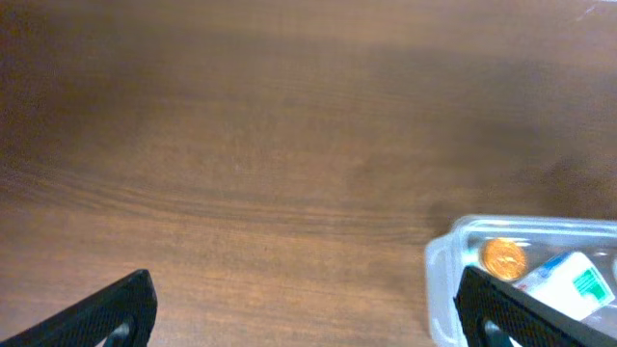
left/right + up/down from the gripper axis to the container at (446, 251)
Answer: Move the gripper 121 millimetres to the right and 110 millimetres down.
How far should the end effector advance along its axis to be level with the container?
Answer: Roughly 147 millimetres ahead of the tips.
